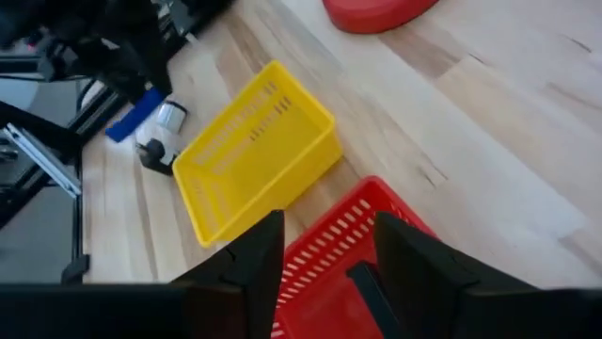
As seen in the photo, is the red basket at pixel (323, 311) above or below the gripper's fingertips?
The red basket at pixel (323, 311) appears below the gripper's fingertips in the photo.

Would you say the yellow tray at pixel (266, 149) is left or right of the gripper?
The yellow tray at pixel (266, 149)? left.

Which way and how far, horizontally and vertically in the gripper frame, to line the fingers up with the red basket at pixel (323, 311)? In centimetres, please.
Move the gripper 0.7 cm right and 13.3 cm down.

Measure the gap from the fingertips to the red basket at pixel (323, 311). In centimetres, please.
About 16.2 cm.

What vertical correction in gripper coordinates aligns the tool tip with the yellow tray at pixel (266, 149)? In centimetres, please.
Move 3.8 cm down.

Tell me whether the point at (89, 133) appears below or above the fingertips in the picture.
The point at (89, 133) appears above the fingertips in the picture.

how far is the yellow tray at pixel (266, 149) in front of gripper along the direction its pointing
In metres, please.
Approximately 0.226 m.

